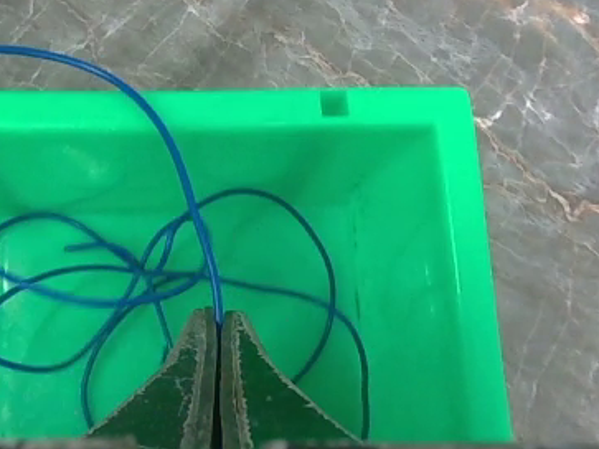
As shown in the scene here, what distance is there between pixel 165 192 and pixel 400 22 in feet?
0.405

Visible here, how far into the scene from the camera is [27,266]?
0.676ft

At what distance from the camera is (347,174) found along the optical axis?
0.195 metres

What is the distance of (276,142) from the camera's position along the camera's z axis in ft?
0.535

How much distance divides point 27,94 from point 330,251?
0.118 m

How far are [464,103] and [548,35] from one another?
0.132m

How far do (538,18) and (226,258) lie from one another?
163 millimetres

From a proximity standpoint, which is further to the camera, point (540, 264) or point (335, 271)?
point (540, 264)

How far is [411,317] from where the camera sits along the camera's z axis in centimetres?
17.7

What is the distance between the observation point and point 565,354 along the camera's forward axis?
0.244m

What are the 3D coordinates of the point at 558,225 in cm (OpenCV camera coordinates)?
(9.7, 0.1, 25.5)

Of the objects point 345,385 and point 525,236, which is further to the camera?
point 525,236

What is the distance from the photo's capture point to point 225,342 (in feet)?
0.399

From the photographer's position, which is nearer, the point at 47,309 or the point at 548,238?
the point at 47,309

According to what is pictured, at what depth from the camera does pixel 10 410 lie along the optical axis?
196 millimetres

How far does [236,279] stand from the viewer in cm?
22.0

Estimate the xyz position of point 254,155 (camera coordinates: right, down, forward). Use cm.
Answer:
(-1.2, -1.8, 17.0)
